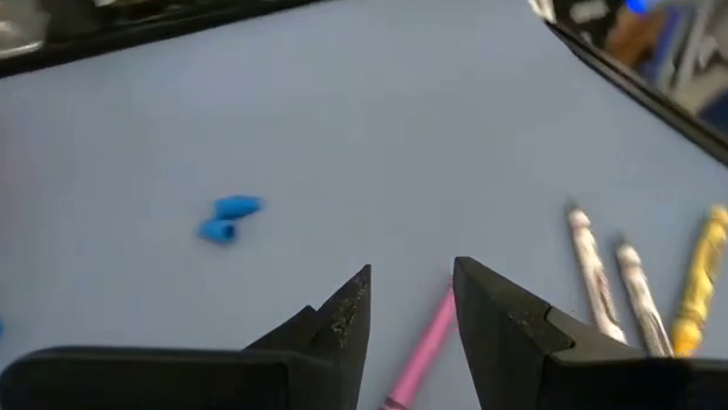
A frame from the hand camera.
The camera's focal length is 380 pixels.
distance camera to the pink-purple crayon near 423,349 (inches) ... 6.3
closest to lens, point 82,118 or point 59,20 ... point 82,118
point 12,353 distance from lens (inches) ... 6.6
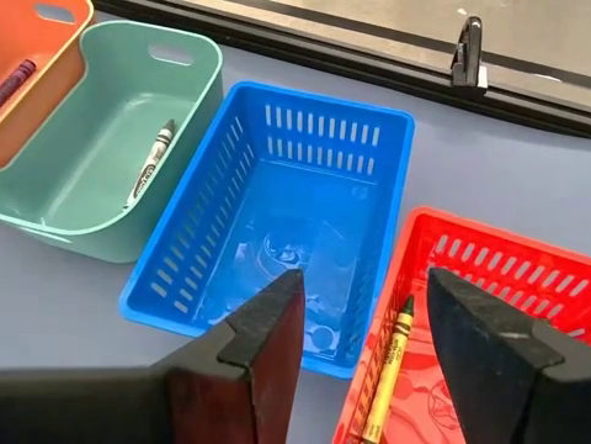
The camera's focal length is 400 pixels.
distance camera to point 139,220 (inches) ... 8.4
closest to lens, point 223,273 or point 490,365 ... point 490,365
point 377,328 distance from lens (inches) ... 6.7
